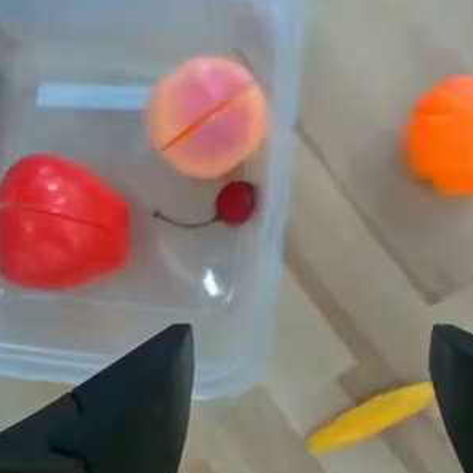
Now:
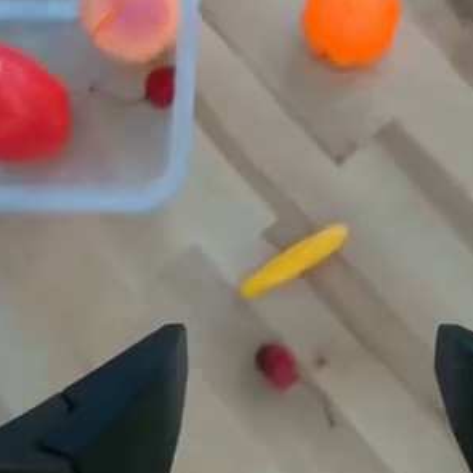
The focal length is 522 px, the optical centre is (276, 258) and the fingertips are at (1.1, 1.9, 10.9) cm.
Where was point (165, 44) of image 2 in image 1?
[244, 159]
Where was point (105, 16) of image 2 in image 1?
[176, 134]
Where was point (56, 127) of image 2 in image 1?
[113, 253]
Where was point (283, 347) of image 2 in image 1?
out of view
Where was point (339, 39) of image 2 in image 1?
[448, 167]
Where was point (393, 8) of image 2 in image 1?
out of view
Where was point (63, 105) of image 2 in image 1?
[121, 226]
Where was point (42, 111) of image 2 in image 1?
[97, 237]
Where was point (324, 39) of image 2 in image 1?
[431, 166]
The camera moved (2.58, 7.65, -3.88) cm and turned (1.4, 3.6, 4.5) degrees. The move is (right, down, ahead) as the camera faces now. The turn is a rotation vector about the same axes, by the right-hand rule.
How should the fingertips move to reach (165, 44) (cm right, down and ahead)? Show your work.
In image 1: (244, 159)
Lens distortion: small
With the camera's turn undone = (244, 159) rotated by (-1.4, -3.6, -4.5) degrees = (204, 176)
Parallax in y = 176 - 44 = 132 px
Pixels from centre = 176 - 258 = -82 px
Depth = (focal length * move down - pixels from centre * move ahead) / parallax = (522 * 7.65 - (-82) * (-3.88)) / 132 = (3993.3 - 318.16) / 132 = 3675.14 / 132 = 27.8 cm
Right of the camera = (x - centre x) * depth / focal length = (165 - 276) * 27.8 / 522 = -5.9 cm
Down from the camera = (y - centre y) * depth / focal length = (44 - 258) * 27.8 / 522 = -11.4 cm
Offset = (right, down, depth) - fingertips = (-5.9, -11.4, 27.8) - (1.1, 1.9, 10.9) = (-7.0, -13.3, 16.9) cm
Between the fingers? no
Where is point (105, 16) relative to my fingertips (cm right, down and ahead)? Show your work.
In image 1: (176, 134)
Lens distortion: small
With the camera's turn undone = (176, 134) rotated by (-1.4, -3.6, -4.5) degrees = (133, 155)
Parallax in y = 155 - 16 = 139 px
Pixels from centre = 155 - 258 = -103 px
Depth = (focal length * move down - pixels from centre * move ahead) / parallax = (522 * 7.65 - (-103) * (-3.88)) / 139 = (3993.3 - 399.64) / 139 = 3593.66 / 139 = 25.9 cm
Right of the camera: about -8.6 cm
Down from the camera: about -12.1 cm
Offset = (right, down, depth) - fingertips = (-8.6, -12.1, 25.9) - (1.1, 1.9, 10.9) = (-9.7, -14.0, 15.0) cm
Between the fingers? no
